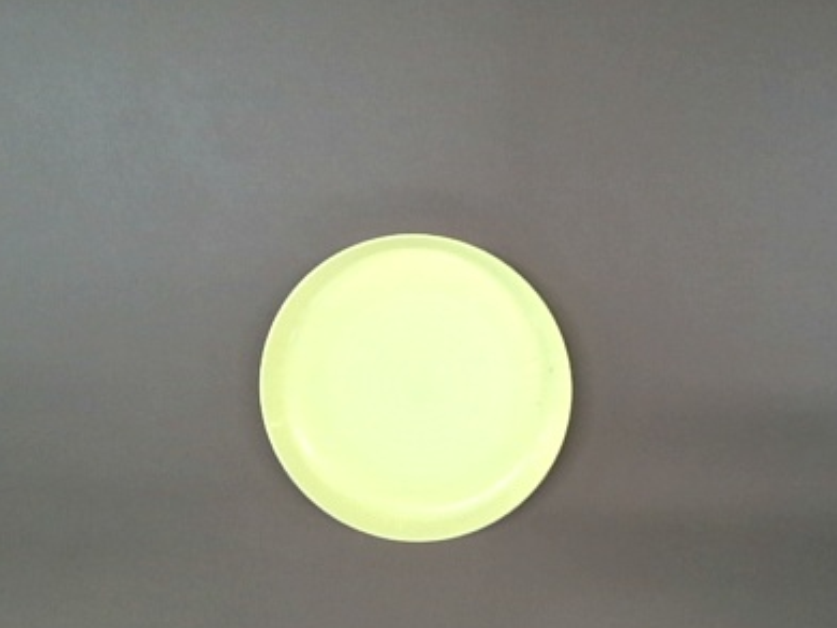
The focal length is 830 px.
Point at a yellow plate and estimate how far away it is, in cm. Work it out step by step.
Location: (415, 369)
Edges: (305, 278), (525, 497)
Span in pixels = √((525 - 305)² + (497 - 278)²) = 310 px
True span ≈ 18.6 cm
Distance from the camera = focal length · true span / span in pixels = 830 · 18.6 / 310 = 49.8 cm
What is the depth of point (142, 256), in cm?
50.9
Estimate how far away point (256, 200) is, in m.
0.502
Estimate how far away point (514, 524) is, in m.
0.519
